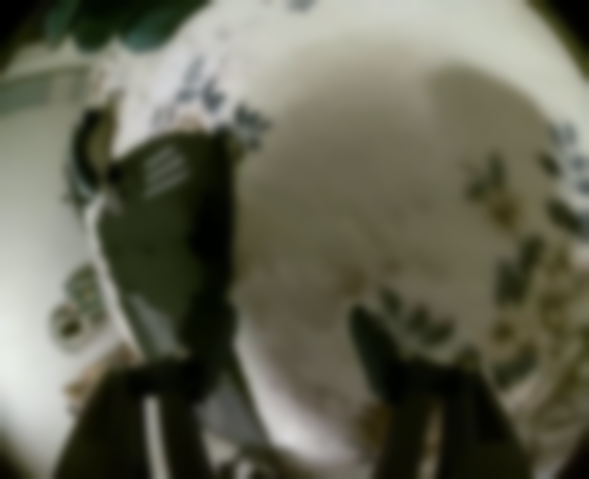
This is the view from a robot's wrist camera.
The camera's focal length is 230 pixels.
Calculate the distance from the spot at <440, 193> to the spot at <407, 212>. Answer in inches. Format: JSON {"answer_in": 0.9}
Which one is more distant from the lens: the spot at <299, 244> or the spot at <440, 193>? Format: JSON {"answer": "spot at <299, 244>"}
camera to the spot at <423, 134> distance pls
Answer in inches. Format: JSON {"answer_in": 3.6}
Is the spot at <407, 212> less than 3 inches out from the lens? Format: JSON {"answer": false}
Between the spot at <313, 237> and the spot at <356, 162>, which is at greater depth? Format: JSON {"answer": "spot at <313, 237>"}
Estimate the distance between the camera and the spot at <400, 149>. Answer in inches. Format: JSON {"answer_in": 4.0}
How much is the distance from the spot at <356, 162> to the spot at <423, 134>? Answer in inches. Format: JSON {"answer_in": 1.6}
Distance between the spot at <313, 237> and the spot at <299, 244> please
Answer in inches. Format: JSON {"answer_in": 0.4}
